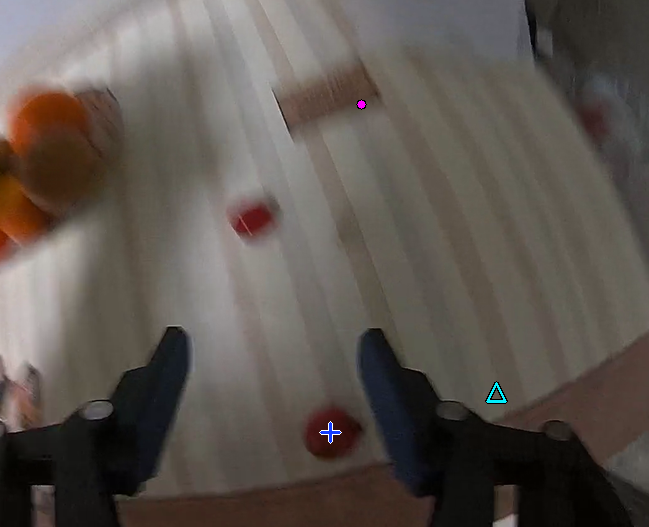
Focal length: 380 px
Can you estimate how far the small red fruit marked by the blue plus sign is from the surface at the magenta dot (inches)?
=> 8.7 inches or so.
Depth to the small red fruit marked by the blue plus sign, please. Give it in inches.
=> It's about 8.2 inches away.
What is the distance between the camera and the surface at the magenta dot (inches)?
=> About 10.3 inches.
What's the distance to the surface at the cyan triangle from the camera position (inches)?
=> The surface at the cyan triangle sits about 8.4 inches away.
